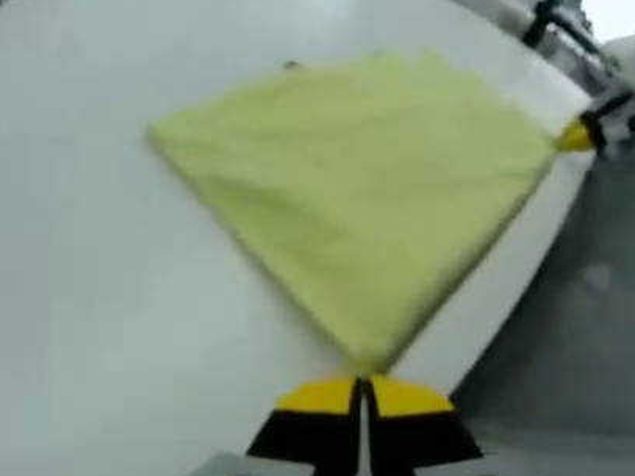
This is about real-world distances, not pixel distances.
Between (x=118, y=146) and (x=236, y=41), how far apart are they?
0.615 feet

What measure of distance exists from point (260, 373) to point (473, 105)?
1.062 feet

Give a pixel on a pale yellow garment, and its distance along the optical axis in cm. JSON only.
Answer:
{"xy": [357, 191], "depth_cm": 19.5}

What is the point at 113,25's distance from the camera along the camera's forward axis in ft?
0.986

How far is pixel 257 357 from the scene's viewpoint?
0.454 feet

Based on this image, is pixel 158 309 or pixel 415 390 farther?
pixel 158 309

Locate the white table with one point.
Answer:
(38, 262)

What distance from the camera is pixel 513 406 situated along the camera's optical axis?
0.478ft

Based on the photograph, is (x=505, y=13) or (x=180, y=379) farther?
(x=505, y=13)

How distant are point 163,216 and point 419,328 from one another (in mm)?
148

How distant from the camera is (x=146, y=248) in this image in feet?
0.514

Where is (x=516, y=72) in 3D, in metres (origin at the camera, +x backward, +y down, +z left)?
(-0.460, -0.298, -0.344)

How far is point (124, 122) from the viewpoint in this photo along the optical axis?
0.205 metres

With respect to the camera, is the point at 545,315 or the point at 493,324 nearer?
the point at 493,324

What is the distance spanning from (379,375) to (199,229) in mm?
116

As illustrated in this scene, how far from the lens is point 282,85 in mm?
254

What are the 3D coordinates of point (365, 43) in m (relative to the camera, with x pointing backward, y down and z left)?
(-0.356, -0.239, -0.052)

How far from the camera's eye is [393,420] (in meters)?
0.082

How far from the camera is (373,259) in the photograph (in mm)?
168
